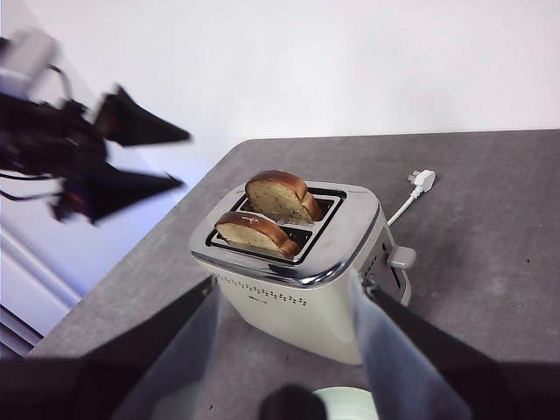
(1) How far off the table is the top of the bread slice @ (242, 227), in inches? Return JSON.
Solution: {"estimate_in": 8.8}
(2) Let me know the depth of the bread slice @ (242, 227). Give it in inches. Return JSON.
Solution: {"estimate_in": 17.7}
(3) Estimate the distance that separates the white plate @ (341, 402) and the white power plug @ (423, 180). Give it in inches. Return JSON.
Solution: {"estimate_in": 15.4}
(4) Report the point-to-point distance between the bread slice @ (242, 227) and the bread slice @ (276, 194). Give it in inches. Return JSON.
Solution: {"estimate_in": 2.9}
